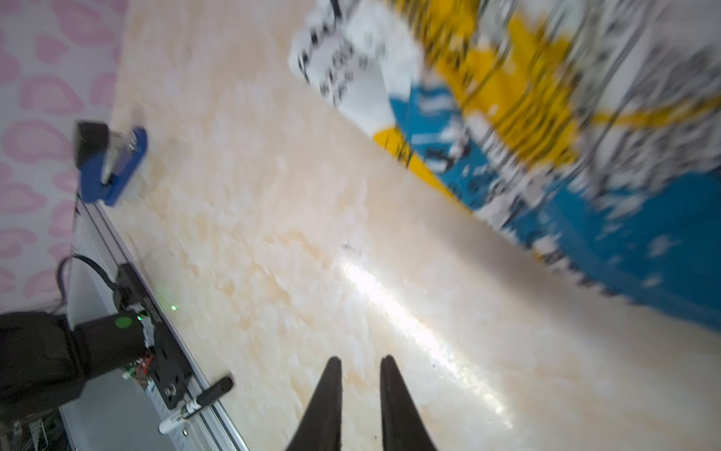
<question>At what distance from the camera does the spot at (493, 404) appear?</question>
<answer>0.15 m from the camera.</answer>
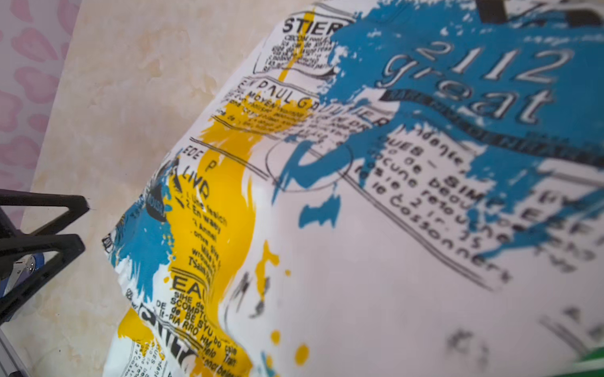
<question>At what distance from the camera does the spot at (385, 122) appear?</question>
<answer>0.13 m from the camera.</answer>
